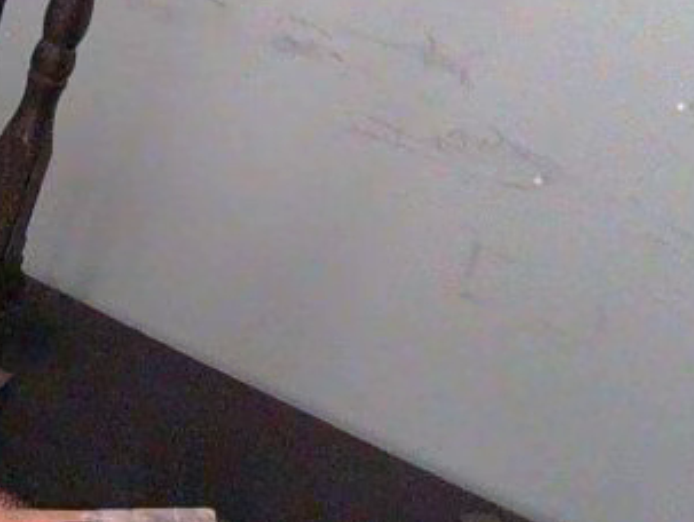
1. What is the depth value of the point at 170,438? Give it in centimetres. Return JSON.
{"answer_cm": 39.1}
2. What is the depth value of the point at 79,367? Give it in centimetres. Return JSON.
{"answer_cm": 40.7}
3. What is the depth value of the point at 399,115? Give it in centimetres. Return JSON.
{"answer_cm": 40.7}
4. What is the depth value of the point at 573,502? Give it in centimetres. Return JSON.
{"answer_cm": 45.8}
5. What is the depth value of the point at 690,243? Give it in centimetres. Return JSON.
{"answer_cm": 40.7}
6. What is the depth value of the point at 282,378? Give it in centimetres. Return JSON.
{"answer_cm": 46.0}
